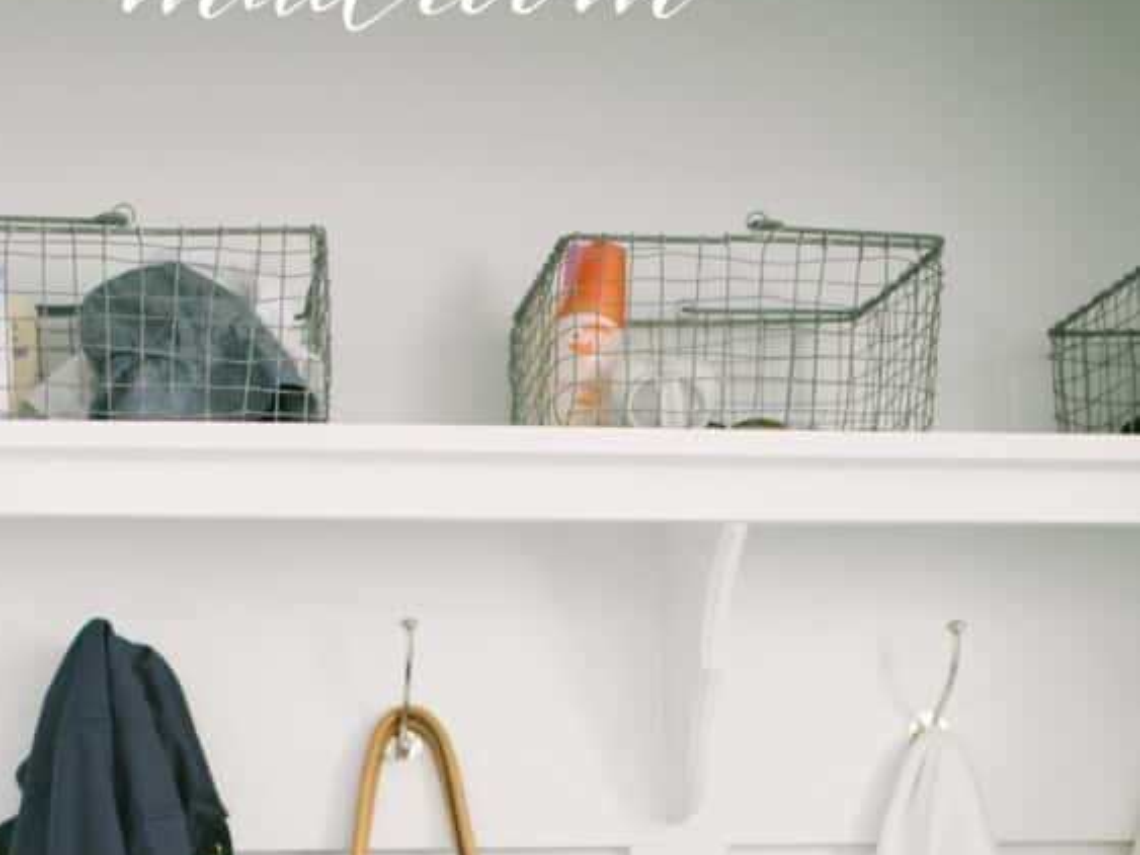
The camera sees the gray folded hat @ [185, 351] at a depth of 2.489m.
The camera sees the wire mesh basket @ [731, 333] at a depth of 2.604m.
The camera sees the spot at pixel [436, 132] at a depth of 2.761m.
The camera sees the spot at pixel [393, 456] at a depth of 2.460m.
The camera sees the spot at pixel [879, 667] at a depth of 2.784m.
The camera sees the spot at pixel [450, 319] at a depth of 2.757m.
